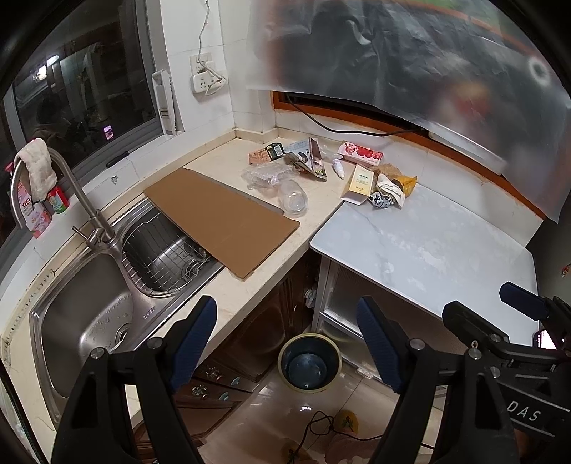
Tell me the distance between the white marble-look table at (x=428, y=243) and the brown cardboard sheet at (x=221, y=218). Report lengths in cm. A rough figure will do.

46 centimeters

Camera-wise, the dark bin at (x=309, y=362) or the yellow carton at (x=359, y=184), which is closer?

The yellow carton

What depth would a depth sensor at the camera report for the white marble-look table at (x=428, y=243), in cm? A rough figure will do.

40 centimeters

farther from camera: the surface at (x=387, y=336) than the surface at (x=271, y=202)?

Nope

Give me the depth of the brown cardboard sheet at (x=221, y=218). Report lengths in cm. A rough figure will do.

47 centimeters

